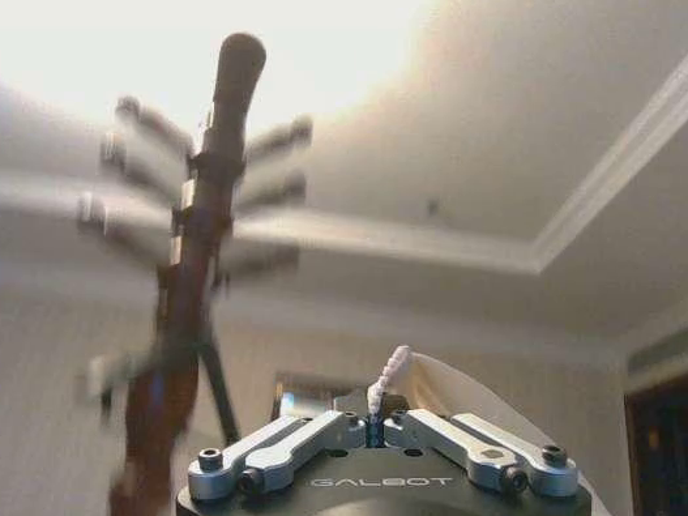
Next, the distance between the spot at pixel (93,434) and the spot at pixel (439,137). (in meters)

2.83

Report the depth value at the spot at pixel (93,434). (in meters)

3.26

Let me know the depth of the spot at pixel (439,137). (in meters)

2.19

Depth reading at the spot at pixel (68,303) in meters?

3.64

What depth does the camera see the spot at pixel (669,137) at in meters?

1.91

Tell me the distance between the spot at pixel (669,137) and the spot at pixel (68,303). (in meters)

3.69

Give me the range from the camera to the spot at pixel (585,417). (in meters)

3.58

